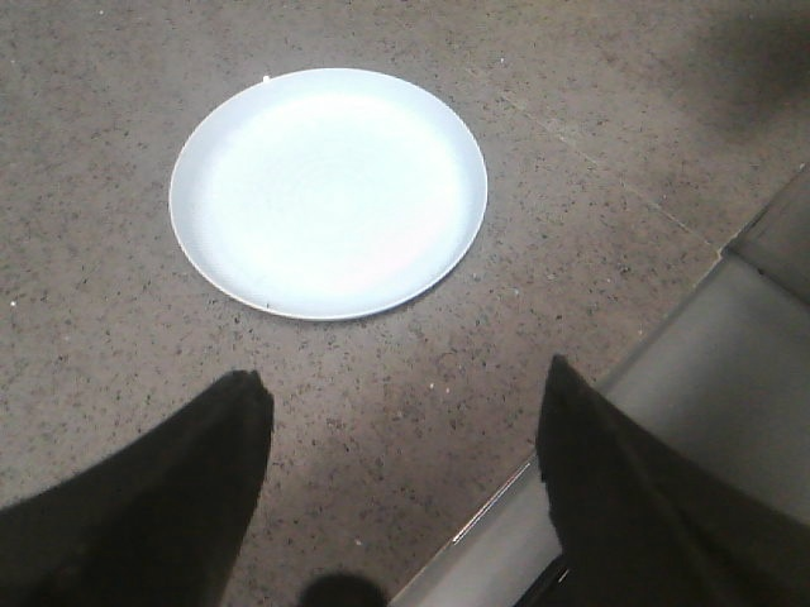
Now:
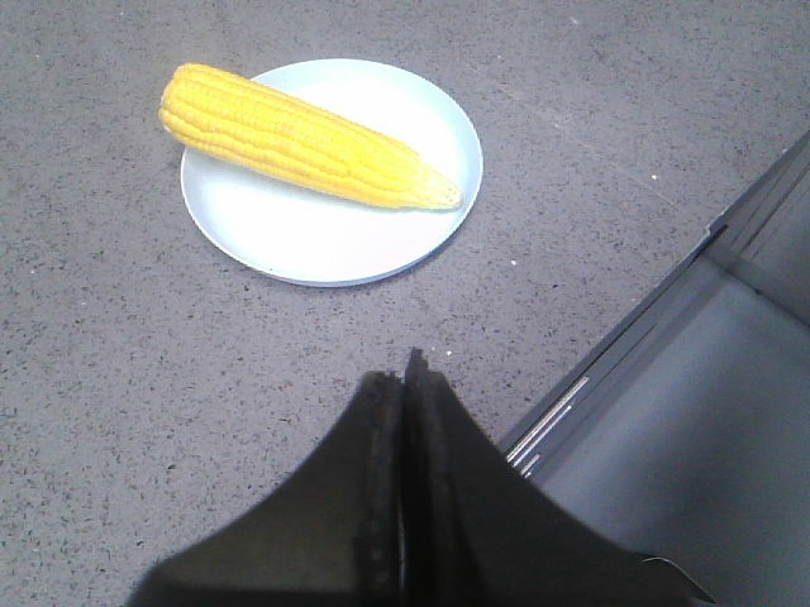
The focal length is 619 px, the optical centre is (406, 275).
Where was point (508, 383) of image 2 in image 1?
[509, 423]
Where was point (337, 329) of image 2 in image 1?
[331, 365]
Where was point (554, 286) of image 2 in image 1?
[558, 317]
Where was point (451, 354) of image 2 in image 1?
[450, 392]
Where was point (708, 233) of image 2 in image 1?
[719, 258]
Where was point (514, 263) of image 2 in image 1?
[516, 292]
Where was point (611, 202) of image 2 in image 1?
[619, 224]
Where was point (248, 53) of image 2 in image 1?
[236, 57]
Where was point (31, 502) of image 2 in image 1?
hidden
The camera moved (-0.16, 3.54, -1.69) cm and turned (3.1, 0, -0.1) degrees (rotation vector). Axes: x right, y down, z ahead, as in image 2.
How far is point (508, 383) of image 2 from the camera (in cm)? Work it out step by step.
Same point in image 1: (509, 423)
Lens distortion: small
Without the rotation = (509, 423) rotated by (-3.1, 0, 0.1) degrees = (510, 459)
Parallax in y = 459 - 383 = 76 px
Pixels from centre = 459 - 275 = 184 px
Depth = (focal length * move down - pixels from centre * move ahead) / parallax = (619 * 3.54 - 184 * (-1.69)) / 76 = (2191.26 - (-310.96)) / 76 = 2502.22 / 76 = 32.9 cm
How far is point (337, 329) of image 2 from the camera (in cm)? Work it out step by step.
Same point in image 1: (331, 365)
Lens distortion: small
Without the rotation = (331, 365) rotated by (-3.1, 0, 0.1) degrees = (330, 399)
Parallax in y = 399 - 329 = 70 px
Pixels from centre = 399 - 275 = 124 px
Depth = (focal length * move down - pixels from centre * move ahead) / parallax = (619 * 3.54 - 124 * (-1.69)) / 70 = (2191.26 - (-209.56)) / 70 = 2400.82 / 70 = 34.3 cm
